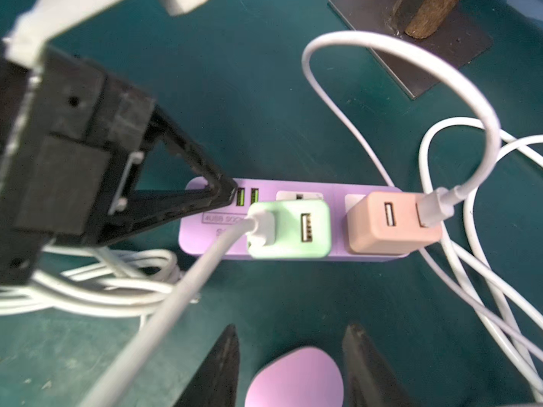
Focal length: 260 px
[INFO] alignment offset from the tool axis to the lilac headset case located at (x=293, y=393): Left 0.2 cm, then down 8.2 cm
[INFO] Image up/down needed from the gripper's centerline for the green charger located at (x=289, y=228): Up
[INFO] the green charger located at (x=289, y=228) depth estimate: 12.6 cm
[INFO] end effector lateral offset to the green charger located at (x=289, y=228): Left 0.4 cm
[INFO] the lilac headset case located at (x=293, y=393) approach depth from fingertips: 2.8 cm
